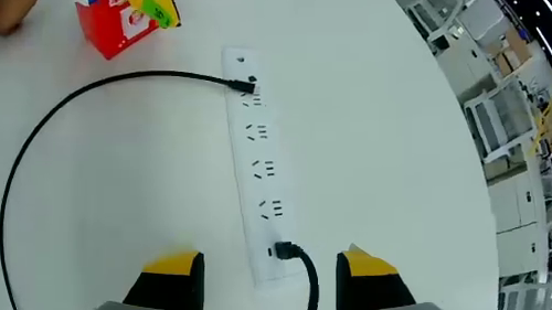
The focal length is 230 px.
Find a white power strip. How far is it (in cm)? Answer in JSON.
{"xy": [261, 172], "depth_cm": 24.3}
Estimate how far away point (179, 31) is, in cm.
28.6
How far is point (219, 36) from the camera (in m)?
0.301
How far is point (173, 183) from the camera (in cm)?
21.1
